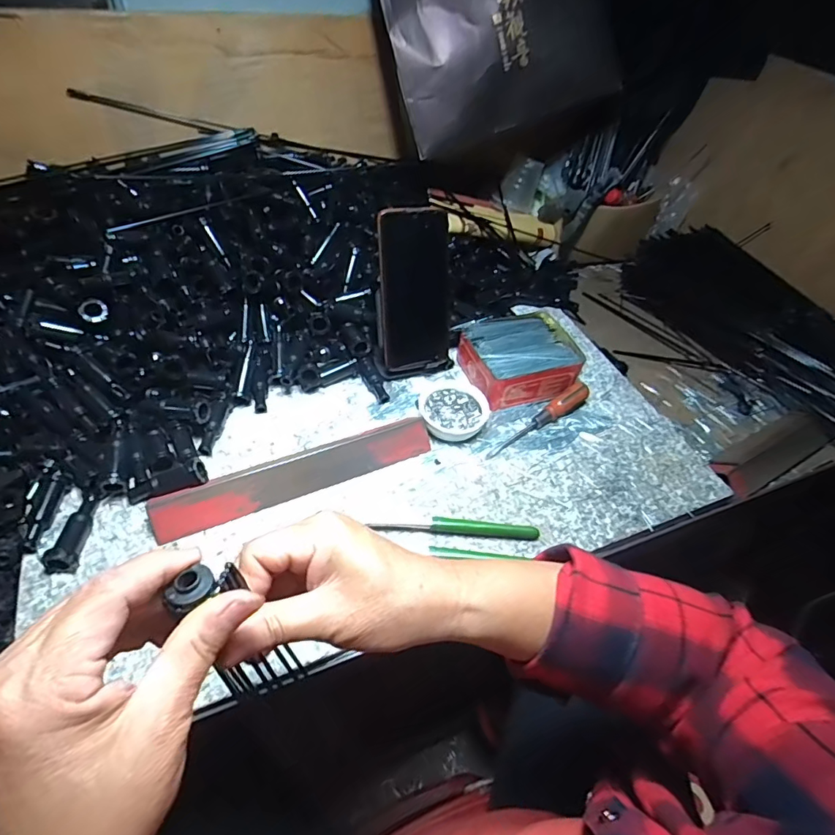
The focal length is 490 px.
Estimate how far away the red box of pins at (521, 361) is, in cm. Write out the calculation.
Opposite edges: (457, 360), (585, 360)
True span ≈ 15.1 cm
Apparent span = 585 - 457 = 128 px
Depth = focal length * true span / apparent span = 490 * 15.1 / 128 = 57.8 cm
